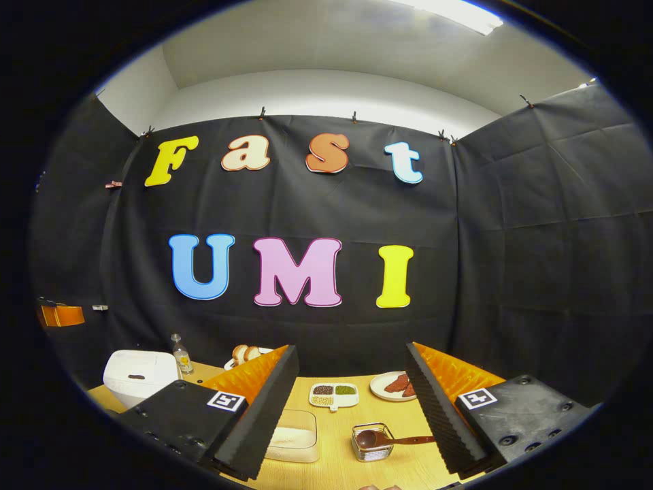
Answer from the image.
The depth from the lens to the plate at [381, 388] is 0.583 metres.
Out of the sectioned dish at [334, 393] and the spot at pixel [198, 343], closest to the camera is the sectioned dish at [334, 393].
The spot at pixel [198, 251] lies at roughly 0.812 metres from the camera.
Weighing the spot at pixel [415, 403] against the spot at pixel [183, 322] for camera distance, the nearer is the spot at pixel [415, 403].
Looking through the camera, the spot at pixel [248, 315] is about 0.828 metres away.
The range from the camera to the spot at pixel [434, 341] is 0.870 metres.
